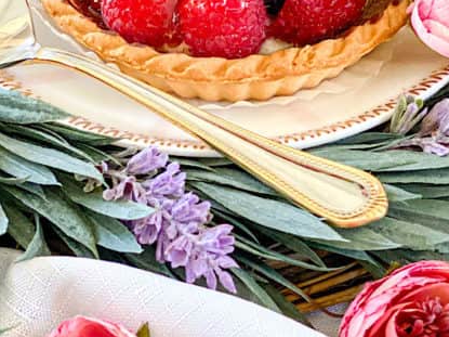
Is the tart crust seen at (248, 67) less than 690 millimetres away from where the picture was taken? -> yes
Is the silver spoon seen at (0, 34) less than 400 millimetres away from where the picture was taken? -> no
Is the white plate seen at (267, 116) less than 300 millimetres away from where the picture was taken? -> no
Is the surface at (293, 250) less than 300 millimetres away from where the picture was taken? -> no
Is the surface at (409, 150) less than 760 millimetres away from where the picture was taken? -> yes
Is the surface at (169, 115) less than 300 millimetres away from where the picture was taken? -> no
